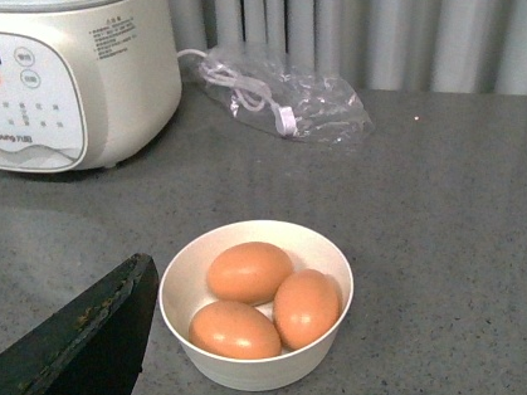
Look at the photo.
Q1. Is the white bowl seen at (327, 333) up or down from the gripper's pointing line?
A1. down

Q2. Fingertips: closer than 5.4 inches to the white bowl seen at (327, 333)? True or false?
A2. false

